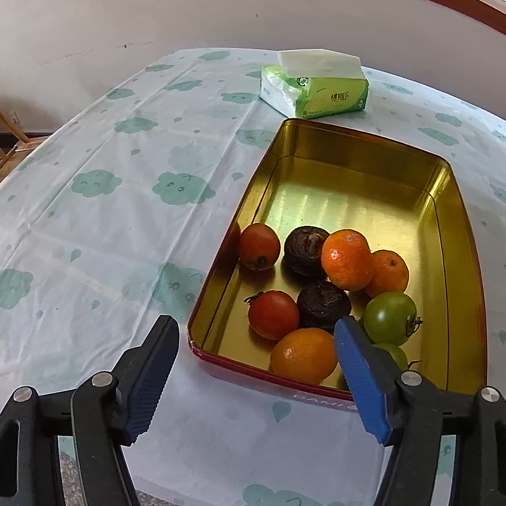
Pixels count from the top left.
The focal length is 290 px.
Measure the width of the orange near (347, 257) from the image. Report lengths in inches. -> 1.2 in
Please report the distance between the lens and the gold tin near (333, 177). Report lengths in inches. -> 11.4 in
what depth is the tissue pack near (312, 83) at
Report lengths in inches. -> 13.0 in
